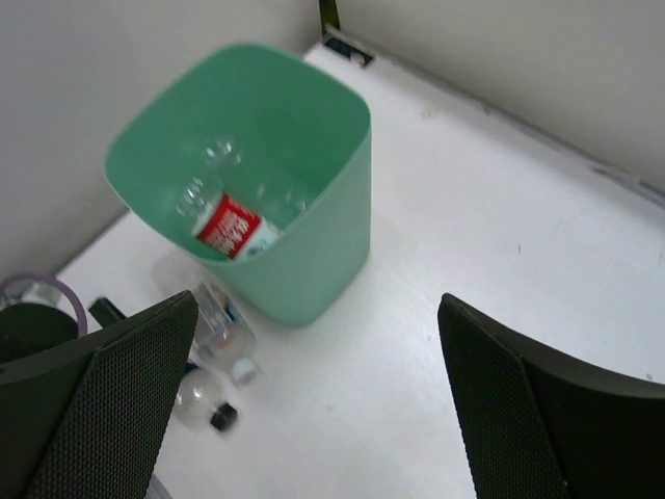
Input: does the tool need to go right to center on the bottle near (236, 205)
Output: no
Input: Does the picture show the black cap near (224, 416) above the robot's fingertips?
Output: No.
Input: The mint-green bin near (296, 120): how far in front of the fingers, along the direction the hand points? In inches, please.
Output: 12.7 inches in the pointing direction.
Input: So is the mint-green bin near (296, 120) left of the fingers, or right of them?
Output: left
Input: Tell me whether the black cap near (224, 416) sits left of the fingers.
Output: yes
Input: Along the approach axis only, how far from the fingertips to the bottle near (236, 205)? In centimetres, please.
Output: Estimated 24.9 centimetres.
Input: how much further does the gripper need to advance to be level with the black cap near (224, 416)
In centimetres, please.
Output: 7.3 centimetres along the approach axis.
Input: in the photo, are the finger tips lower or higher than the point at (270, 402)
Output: In the photo, the finger tips appear higher than the point at (270, 402).
